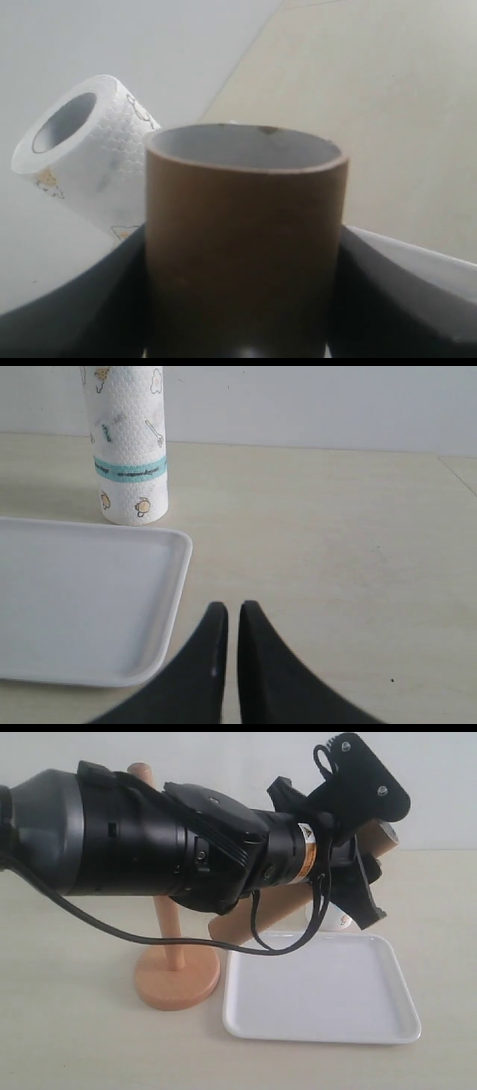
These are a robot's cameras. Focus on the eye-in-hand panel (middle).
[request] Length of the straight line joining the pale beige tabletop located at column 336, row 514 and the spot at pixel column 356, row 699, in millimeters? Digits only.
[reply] 261
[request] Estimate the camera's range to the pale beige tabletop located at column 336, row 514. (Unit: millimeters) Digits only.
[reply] 490
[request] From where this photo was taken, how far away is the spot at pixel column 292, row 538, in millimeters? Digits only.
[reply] 442
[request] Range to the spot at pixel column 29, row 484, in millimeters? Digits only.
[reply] 521
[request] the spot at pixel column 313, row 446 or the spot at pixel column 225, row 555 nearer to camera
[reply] spot at pixel column 225, row 555
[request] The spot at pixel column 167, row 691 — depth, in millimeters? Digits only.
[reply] 68
